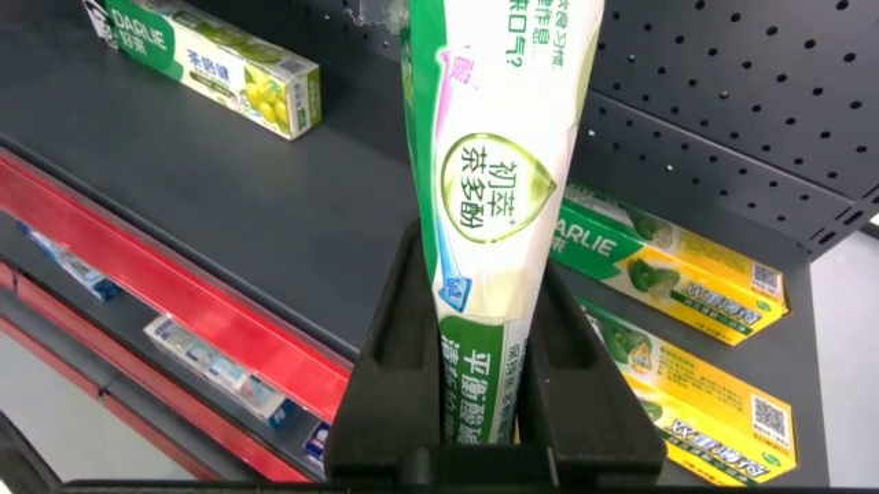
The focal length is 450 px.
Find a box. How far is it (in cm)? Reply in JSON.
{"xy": [718, 290], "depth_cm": 27.9}
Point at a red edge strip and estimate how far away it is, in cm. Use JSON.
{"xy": [264, 343], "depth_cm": 26.7}
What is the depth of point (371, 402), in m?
0.076
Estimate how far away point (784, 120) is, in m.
0.334
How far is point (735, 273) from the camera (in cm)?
27.6
